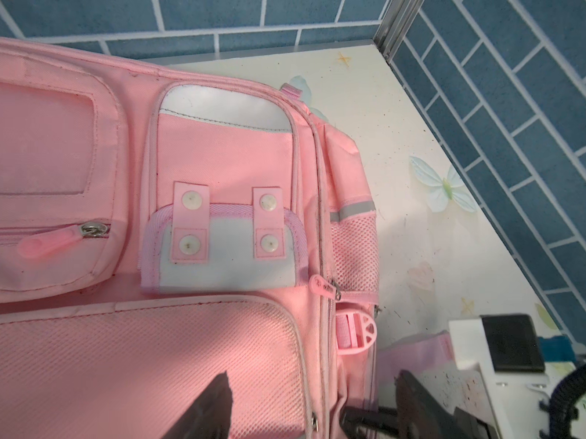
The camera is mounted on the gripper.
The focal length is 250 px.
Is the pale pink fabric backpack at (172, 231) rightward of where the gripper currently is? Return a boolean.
False

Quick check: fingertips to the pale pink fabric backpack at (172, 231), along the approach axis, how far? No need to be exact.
9 cm.

